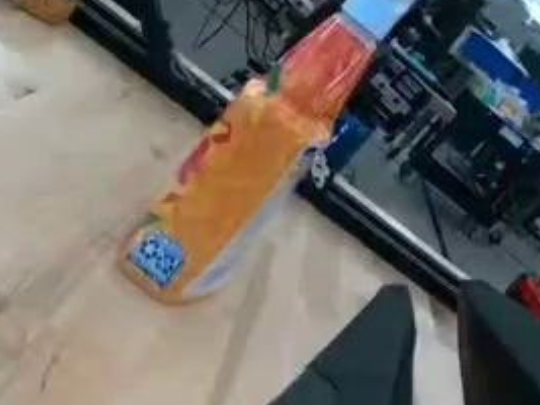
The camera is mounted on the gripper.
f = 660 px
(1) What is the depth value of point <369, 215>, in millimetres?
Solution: 792 mm
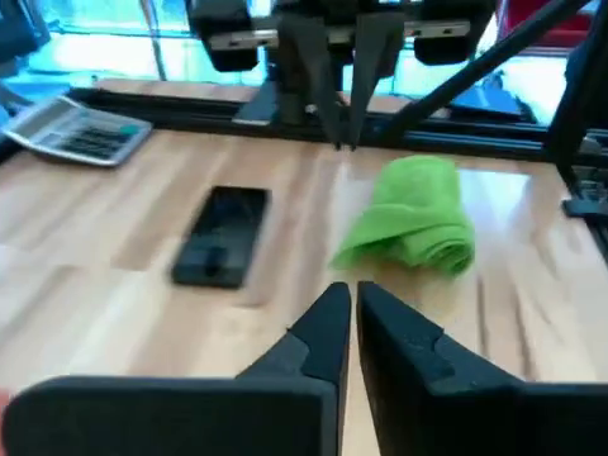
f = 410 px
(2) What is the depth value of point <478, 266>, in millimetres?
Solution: 419 mm
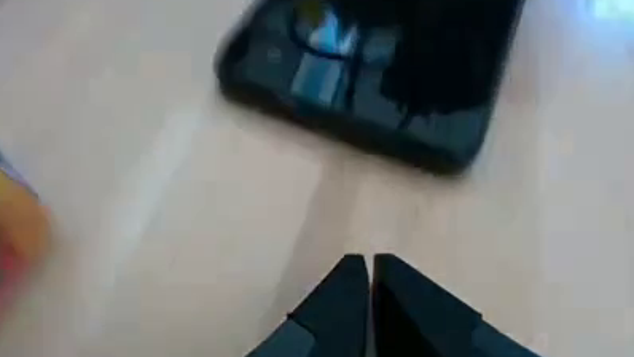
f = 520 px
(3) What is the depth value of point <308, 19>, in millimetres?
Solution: 149 mm
